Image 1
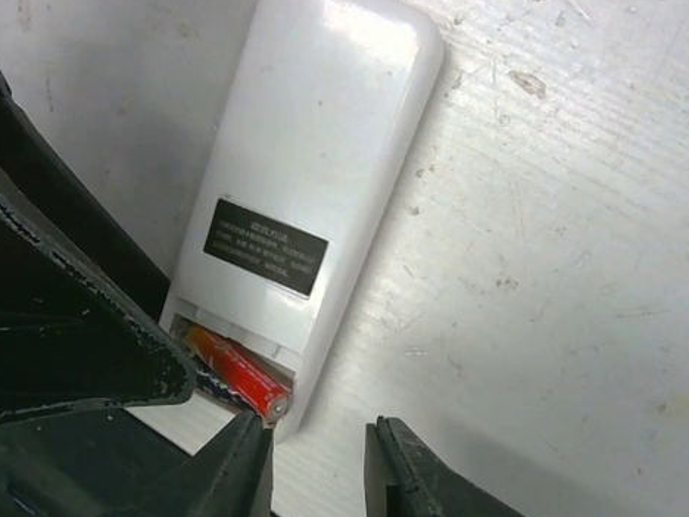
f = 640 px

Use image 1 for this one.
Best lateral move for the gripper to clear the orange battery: right.
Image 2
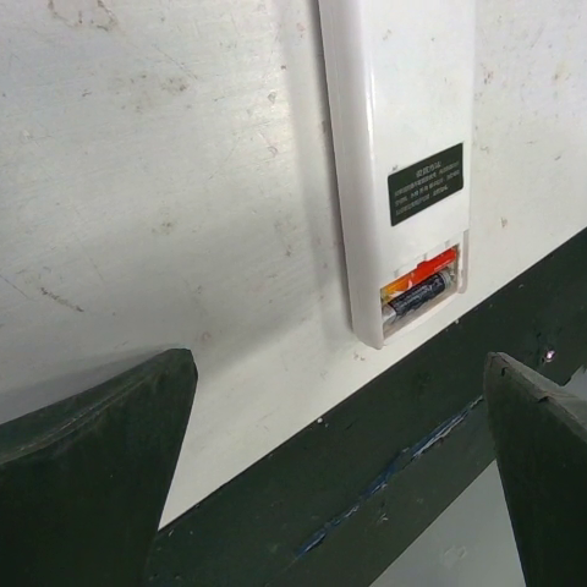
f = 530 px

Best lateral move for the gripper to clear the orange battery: left.
